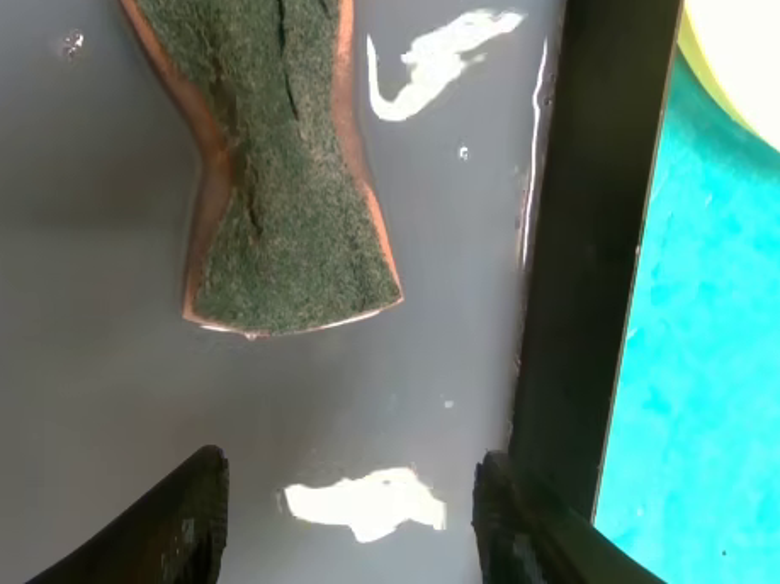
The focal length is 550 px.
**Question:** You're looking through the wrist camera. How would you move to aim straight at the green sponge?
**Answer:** 2.1 cm left; 6.9 cm up

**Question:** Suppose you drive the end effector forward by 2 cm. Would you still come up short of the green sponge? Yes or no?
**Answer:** yes

